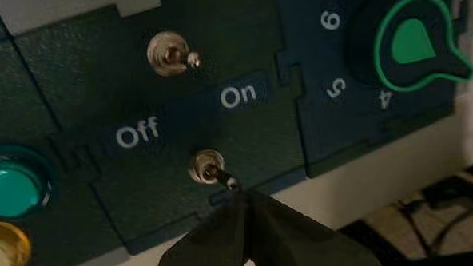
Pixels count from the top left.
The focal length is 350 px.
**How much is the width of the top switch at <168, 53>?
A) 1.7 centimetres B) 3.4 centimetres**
A

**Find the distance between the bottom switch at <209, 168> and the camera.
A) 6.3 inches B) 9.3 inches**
A

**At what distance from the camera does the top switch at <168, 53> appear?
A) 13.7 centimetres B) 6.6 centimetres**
A

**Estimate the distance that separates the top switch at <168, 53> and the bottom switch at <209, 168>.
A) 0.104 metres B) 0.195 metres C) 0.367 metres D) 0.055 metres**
D

